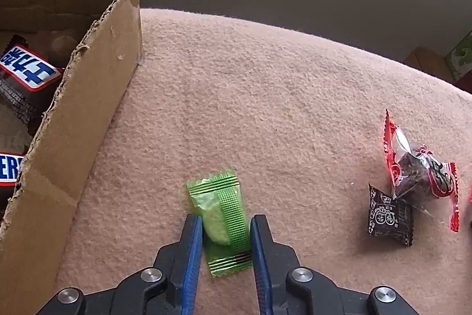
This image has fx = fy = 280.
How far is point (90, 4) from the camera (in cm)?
12.5
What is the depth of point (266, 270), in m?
0.083
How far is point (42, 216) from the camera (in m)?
0.077
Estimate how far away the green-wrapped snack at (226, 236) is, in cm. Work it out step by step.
Physical size ~ 4.7 cm
Edge pixels: (210, 177), (236, 271)
Size in pixels = sqrt((236 - 210)**2 + (271 - 177)**2) = 98 px
Distance from the camera = focal length * physical size / size in pixels = 280 * 4.7 / 98 = 13.4 cm
